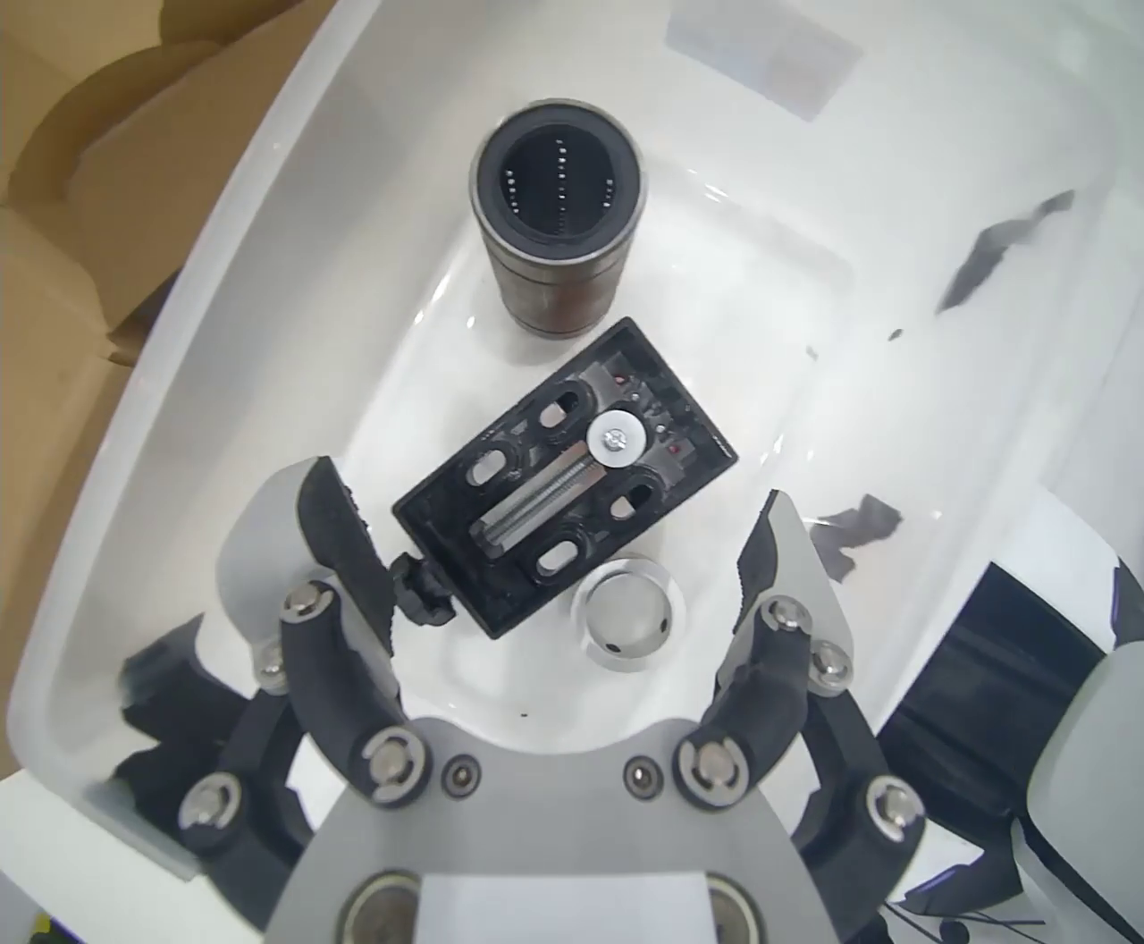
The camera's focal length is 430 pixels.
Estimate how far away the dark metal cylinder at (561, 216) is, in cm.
12.2
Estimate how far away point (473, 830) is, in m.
0.05
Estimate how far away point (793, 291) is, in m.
0.19
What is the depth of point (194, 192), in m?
0.12
